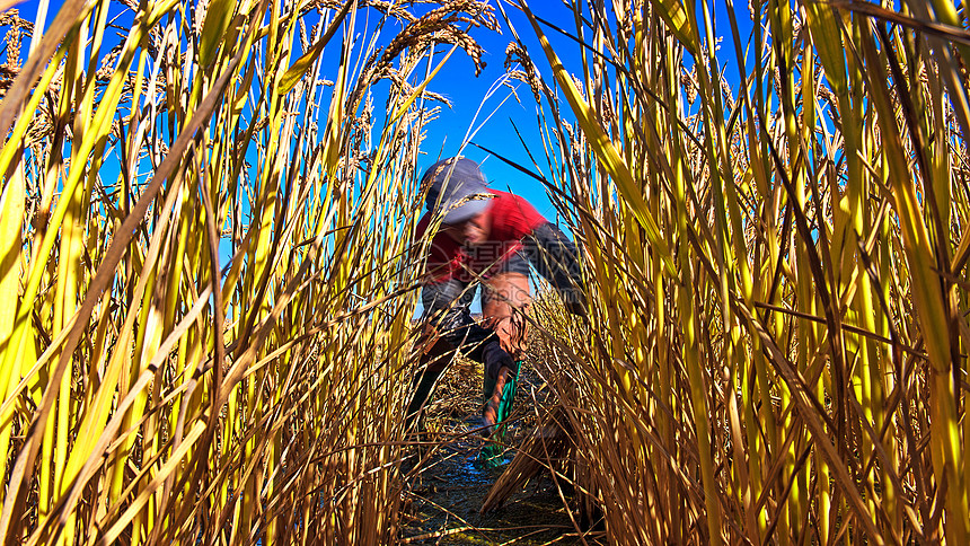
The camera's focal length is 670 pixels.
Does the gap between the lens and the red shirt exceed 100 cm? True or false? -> True.
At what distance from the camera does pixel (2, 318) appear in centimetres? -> 69 cm.
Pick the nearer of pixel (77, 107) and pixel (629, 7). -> Pixel (77, 107).
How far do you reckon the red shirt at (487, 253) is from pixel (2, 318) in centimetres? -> 181 cm.
